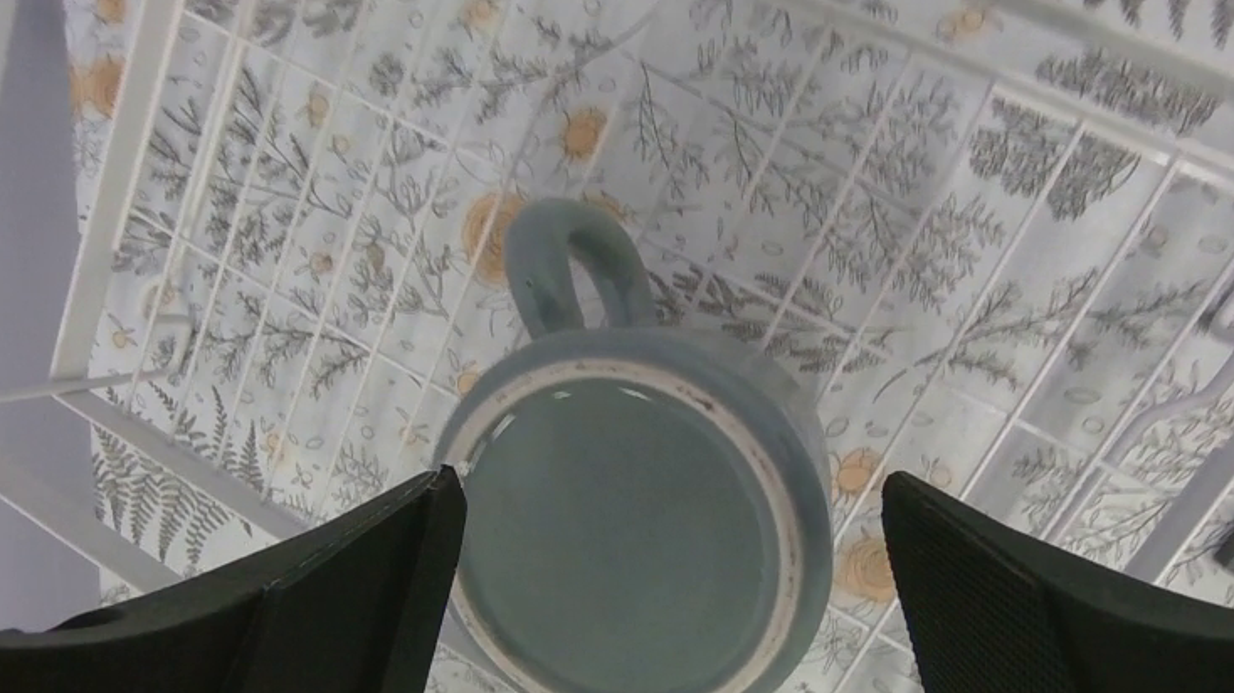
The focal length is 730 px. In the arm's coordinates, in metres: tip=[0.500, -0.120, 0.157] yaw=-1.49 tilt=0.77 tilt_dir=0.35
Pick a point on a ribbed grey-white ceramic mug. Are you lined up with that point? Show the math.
Ribbed grey-white ceramic mug: at (632, 438)
Where the gripper would land if it went straight down: (681, 466)
Error right in the image ≈ -0.012 m
Error up in the image ≈ 0.006 m
Image right, in the arm's axes = (cos(yaw), sin(yaw)) = (cos(-1.49), sin(-1.49)) = (0.081, -0.997)
Image up, in the arm's axes = (-sin(yaw), cos(yaw)) = (0.997, 0.081)
Move = error right × image right + error up × image up = -0.012 × (0.081, -0.997) + 0.006 × (0.997, 0.081) = (0.005, 0.012) m
Target = tip + move = (0.500, -0.120) + (0.005, 0.012) = (0.505, -0.108) m
Length of the move = √(0.005² + 0.012²) = 0.013 m
Lined up (within 0.02 m)? 0.013 < 0.02, so yes
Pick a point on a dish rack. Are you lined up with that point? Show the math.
Dish rack: at (782, 118)
Where the gripper would land if it went straight down: (681, 466)
Error right in the image ≈ 0.006 m
Error up in the image ≈ 0.102 m
Image right, in the arm's axes = (cos(yaw), sin(yaw)) = (cos(-1.49), sin(-1.49)) = (0.081, -0.997)
Image up, in the arm's axes = (-sin(yaw), cos(yaw)) = (0.997, 0.081)
Move = error right × image right + error up × image up = 0.006 × (0.081, -0.997) + 0.102 × (0.997, 0.081) = (0.102, 0.002) m
Target = tip + move = (0.500, -0.120) + (0.102, 0.002) = (0.602, -0.118) m
Length of the move = √(0.102² + 0.002²) = 0.102 m
Lined up (within 0.02 m)? 0.102 ≥ 0.02, so no
